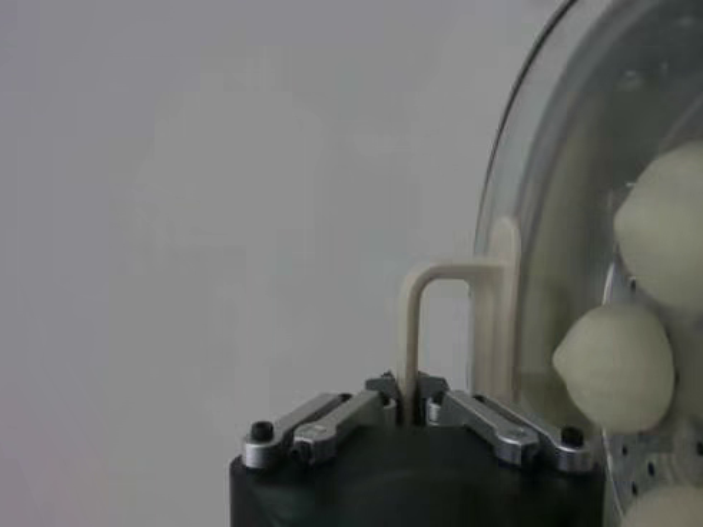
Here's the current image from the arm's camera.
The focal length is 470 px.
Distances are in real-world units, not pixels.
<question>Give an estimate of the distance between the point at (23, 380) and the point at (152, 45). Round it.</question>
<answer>approximately 40 cm</answer>
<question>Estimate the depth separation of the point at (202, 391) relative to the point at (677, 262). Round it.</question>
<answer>approximately 34 cm</answer>
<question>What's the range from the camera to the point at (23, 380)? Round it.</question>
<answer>approximately 56 cm</answer>
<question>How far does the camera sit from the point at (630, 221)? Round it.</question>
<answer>approximately 23 cm</answer>
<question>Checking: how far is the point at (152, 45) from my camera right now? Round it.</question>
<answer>approximately 53 cm</answer>
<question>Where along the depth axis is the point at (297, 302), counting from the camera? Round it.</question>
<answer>approximately 54 cm</answer>
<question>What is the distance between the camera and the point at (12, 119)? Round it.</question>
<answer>approximately 55 cm</answer>
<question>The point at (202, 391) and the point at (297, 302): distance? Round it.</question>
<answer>approximately 15 cm</answer>
